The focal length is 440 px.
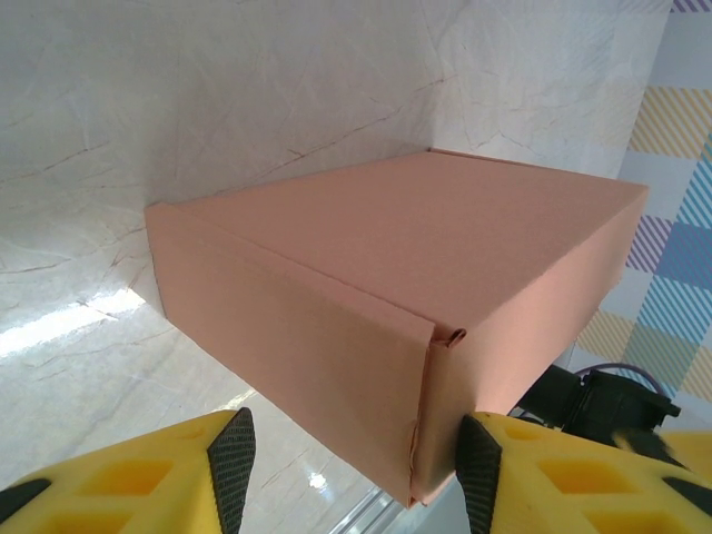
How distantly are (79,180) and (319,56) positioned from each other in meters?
0.092

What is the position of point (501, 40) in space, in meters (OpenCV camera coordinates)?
(0.086, -0.130, 0.247)

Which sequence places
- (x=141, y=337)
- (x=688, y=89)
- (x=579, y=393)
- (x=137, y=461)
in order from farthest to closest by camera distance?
(x=688, y=89) → (x=579, y=393) → (x=141, y=337) → (x=137, y=461)

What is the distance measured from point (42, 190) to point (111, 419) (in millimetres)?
78

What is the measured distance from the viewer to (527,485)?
0.198 feet

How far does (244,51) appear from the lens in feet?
0.444

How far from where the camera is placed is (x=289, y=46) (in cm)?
14.6

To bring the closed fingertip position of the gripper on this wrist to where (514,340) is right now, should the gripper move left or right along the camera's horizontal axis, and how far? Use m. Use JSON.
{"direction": "right", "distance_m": 0.036}

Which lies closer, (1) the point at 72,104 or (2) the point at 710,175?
(1) the point at 72,104

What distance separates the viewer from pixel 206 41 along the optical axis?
0.413 feet

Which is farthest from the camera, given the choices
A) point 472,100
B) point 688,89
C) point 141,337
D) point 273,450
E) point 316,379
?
point 688,89

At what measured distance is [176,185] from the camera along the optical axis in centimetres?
13.4

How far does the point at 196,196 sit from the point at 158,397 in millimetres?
73

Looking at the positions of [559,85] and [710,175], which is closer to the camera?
[559,85]

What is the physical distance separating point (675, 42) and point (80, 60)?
70.7 centimetres

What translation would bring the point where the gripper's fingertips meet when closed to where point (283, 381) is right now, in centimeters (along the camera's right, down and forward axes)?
(-1.7, -0.8, 1.4)

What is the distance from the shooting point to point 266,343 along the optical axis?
10.6 centimetres

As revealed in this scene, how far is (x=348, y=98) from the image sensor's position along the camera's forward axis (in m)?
0.175

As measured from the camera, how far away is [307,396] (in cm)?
10.2

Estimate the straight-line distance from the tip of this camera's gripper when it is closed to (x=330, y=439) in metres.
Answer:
0.011

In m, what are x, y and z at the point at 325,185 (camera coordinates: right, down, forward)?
(-0.009, -0.030, 0.159)

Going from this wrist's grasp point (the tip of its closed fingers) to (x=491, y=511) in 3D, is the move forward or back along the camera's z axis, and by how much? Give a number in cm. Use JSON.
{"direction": "back", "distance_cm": 2.0}

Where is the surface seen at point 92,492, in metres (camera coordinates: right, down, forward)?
(-0.036, 0.031, 0.061)

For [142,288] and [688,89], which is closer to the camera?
[142,288]

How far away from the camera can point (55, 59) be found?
3.99 inches

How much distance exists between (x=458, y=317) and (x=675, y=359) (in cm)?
79.0

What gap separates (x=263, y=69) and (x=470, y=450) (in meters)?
0.127
